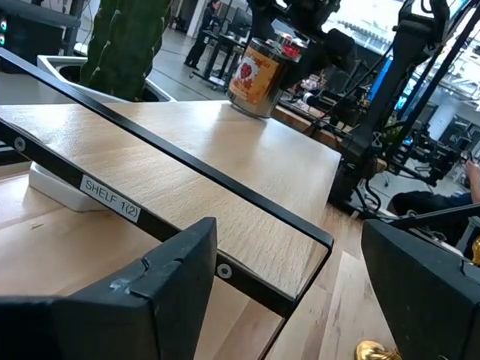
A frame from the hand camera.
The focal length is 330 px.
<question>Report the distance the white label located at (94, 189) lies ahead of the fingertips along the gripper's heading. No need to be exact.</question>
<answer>6 centimetres</answer>
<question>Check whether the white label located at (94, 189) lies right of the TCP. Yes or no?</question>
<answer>no</answer>
